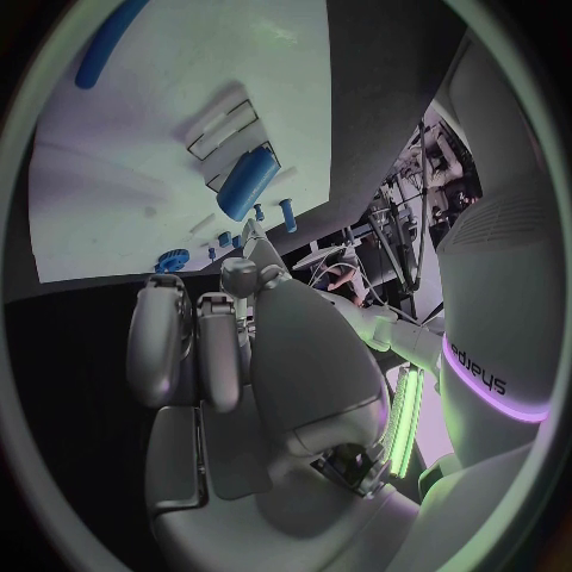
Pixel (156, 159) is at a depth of 9.3 cm.
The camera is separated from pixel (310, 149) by 16.3 cm.
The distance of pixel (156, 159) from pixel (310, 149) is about 16.2 cm.
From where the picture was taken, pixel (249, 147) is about 11.2 cm away.
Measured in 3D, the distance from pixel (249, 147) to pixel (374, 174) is 27.9 cm.
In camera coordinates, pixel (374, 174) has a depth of 26.4 cm.
